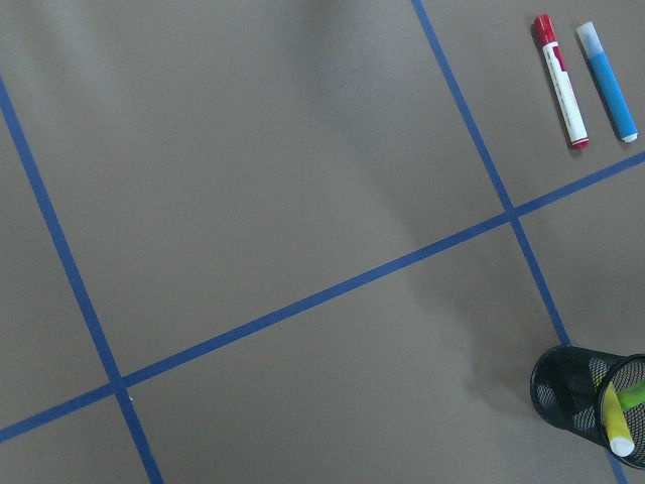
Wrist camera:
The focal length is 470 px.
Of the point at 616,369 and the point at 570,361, the point at 616,369 is higher.
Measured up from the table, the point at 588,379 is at 6 centimetres.
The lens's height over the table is 43 centimetres.
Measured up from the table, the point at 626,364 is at 8 centimetres.
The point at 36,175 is 0 centimetres above the table.
